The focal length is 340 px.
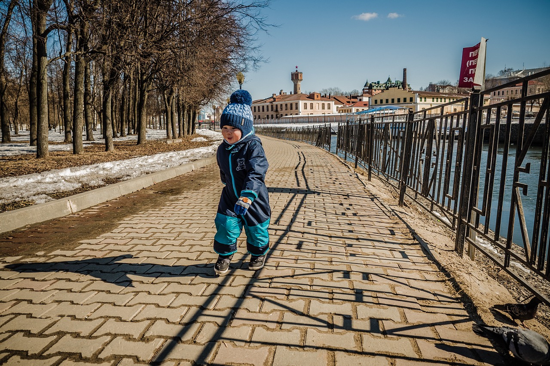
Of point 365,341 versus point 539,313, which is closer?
point 365,341

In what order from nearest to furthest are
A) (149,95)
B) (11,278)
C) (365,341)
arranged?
(365,341), (11,278), (149,95)

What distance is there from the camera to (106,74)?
58.3ft

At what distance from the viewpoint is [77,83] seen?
1237 cm

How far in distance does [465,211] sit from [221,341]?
293cm

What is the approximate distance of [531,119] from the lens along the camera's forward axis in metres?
3.53

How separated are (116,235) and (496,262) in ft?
14.3

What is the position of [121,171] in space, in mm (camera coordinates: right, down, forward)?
(-4258, -311, 9375)

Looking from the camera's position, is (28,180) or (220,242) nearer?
(220,242)

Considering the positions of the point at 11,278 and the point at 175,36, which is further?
the point at 175,36

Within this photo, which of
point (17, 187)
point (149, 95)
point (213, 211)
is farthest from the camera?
point (149, 95)

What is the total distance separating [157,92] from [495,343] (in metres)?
33.0

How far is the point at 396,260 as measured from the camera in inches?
141

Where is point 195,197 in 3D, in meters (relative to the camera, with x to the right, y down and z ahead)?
(-1.65, 0.29, 7.01)

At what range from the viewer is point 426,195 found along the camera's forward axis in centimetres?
502

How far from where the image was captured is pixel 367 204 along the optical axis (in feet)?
20.6

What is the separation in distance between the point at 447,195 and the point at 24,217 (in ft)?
19.2

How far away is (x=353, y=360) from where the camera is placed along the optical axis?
207 cm

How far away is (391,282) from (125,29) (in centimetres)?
1217

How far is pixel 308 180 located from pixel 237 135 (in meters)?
5.89

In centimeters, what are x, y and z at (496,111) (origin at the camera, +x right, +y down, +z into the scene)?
(216, -70, 330)

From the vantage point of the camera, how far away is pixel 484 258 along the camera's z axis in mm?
3703

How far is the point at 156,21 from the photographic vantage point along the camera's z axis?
1273 cm
